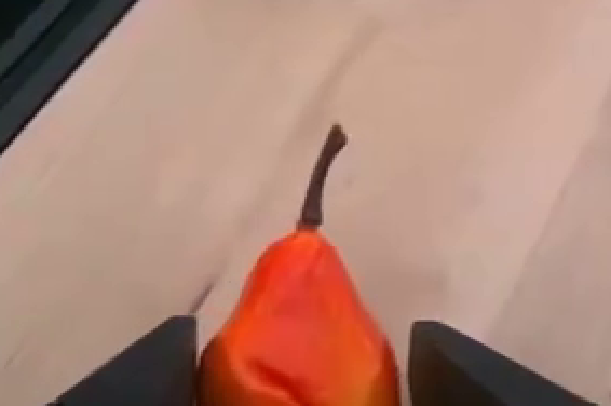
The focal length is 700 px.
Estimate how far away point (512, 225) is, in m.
0.13
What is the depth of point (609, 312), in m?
0.12
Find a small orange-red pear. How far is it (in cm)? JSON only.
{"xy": [296, 361], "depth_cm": 9.9}
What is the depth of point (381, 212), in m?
0.14
